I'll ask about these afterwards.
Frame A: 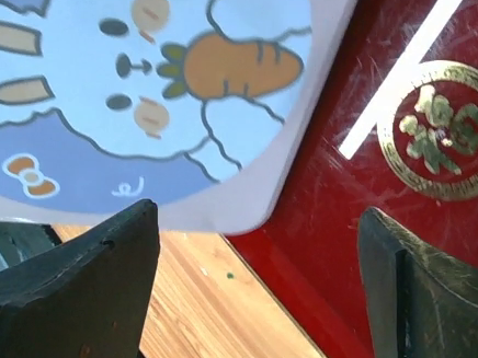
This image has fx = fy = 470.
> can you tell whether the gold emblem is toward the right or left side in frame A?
right
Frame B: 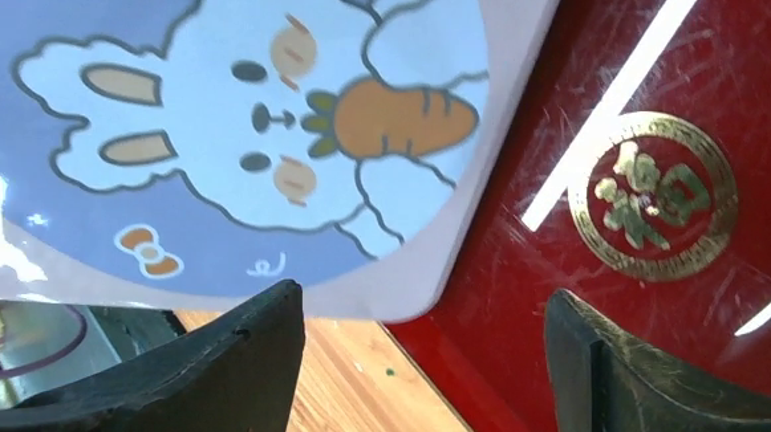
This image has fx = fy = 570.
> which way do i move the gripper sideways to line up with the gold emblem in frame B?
right
